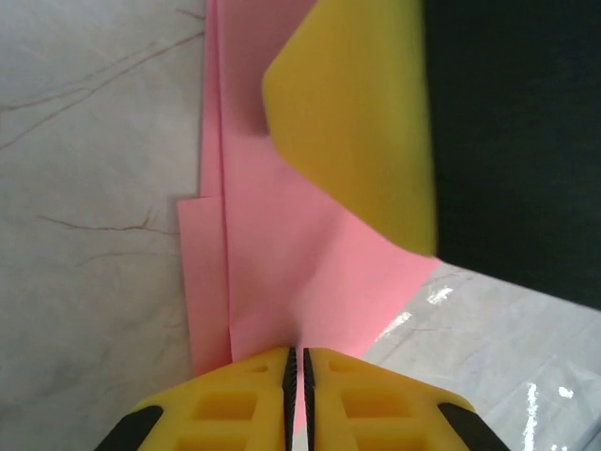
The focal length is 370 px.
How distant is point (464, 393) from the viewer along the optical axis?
0.144 m

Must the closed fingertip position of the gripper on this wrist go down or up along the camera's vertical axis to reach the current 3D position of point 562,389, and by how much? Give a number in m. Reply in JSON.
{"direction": "down", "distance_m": 0.052}

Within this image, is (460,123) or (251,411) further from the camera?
(251,411)

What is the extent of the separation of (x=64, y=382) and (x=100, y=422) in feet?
0.040

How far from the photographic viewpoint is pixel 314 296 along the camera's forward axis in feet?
0.306

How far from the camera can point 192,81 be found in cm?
6.7

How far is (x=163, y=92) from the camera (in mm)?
65

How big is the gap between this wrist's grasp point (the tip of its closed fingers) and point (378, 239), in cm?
3.9

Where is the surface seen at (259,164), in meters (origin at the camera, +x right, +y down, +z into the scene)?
(-0.007, -0.013, 0.077)

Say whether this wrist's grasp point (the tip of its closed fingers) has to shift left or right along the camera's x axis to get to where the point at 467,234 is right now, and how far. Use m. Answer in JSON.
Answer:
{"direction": "right", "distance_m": 0.018}

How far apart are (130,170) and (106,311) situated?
27mm

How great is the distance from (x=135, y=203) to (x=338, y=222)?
0.047 m

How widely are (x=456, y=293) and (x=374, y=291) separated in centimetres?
4.0

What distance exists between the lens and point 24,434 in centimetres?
6.7

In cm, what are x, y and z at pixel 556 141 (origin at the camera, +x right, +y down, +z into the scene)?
(2.4, -0.8, 3.3)

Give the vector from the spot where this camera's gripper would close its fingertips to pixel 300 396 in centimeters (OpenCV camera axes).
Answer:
(0.1, 1.1, 0.7)

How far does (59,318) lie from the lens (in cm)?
6.5

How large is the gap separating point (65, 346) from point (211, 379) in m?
0.027

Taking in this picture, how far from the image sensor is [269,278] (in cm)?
8.5

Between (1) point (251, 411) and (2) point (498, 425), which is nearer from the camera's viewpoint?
(1) point (251, 411)

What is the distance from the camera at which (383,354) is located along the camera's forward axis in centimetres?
11.3

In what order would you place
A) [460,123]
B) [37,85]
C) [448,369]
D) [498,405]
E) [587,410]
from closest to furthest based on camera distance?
[460,123] → [37,85] → [448,369] → [498,405] → [587,410]

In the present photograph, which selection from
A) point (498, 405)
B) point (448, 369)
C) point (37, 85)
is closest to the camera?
point (37, 85)

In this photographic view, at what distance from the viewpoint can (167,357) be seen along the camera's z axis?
78 mm

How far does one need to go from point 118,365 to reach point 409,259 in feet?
0.262

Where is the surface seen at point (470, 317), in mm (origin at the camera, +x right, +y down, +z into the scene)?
(64, 33, 133)

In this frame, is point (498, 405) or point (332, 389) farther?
point (498, 405)
